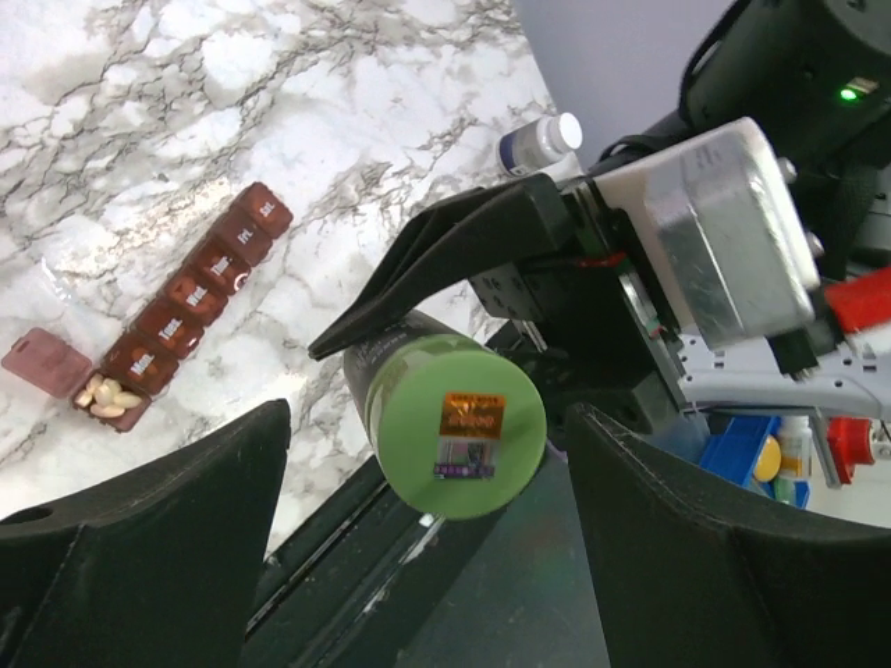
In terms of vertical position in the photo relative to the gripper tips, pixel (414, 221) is further up.
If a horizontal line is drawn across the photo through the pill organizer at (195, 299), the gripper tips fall below it.
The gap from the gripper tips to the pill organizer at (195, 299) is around 0.284 meters.
